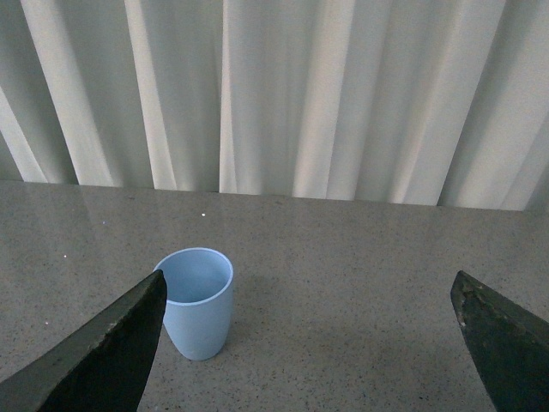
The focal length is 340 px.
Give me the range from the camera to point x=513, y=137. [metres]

0.569 metres

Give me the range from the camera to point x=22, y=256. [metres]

0.509 metres

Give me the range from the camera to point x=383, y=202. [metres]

0.674 metres

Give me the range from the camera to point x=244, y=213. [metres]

0.626 metres

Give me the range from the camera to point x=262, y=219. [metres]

0.611 metres

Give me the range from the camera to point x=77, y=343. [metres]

0.068 metres

